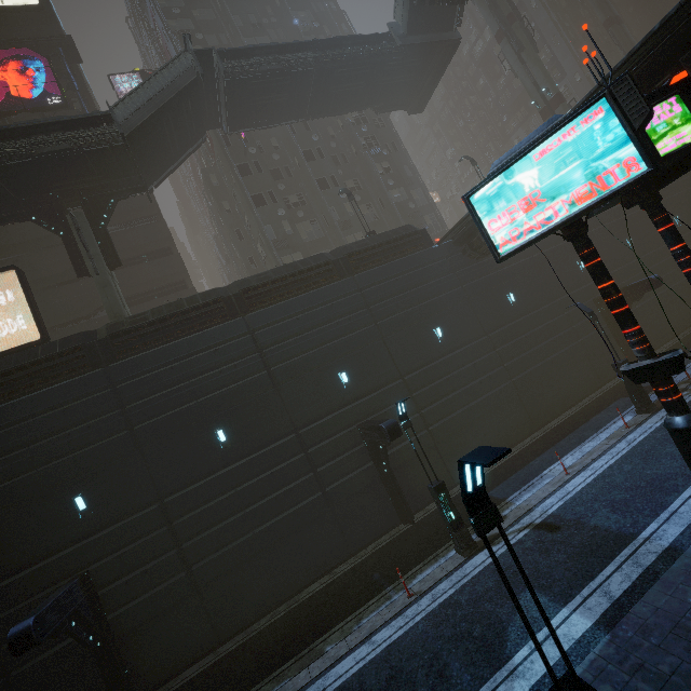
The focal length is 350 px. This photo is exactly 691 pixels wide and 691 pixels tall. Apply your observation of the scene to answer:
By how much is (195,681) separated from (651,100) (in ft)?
65.5

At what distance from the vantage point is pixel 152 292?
2698 centimetres

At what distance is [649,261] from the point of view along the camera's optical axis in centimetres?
2473

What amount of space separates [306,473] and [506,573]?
859 cm

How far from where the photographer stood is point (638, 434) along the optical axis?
13992 mm

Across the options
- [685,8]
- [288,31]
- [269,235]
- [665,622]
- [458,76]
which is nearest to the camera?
[665,622]

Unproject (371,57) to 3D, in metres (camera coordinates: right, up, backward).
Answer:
(1.81, 19.73, -23.69)

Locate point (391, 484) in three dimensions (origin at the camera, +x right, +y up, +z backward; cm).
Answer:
(211, -638, -1589)

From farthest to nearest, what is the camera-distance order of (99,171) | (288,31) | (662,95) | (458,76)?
(458,76), (288,31), (99,171), (662,95)

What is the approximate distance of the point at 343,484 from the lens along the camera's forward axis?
51.6 feet

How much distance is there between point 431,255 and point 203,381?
13.9 m

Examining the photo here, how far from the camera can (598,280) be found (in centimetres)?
627

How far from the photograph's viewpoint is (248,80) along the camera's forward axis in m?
21.2

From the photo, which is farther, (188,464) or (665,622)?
(188,464)

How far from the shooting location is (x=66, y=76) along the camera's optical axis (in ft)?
86.2

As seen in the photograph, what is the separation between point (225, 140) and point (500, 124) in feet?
161

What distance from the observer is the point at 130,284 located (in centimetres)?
2541

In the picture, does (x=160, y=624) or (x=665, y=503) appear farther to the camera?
(x=160, y=624)

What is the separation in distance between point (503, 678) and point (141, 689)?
1307 cm

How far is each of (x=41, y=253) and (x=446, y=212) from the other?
6861cm

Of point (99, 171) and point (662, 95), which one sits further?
point (99, 171)

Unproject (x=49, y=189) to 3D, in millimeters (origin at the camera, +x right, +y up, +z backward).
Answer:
(-15910, 8375, -18547)

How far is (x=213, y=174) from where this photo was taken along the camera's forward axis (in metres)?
33.1
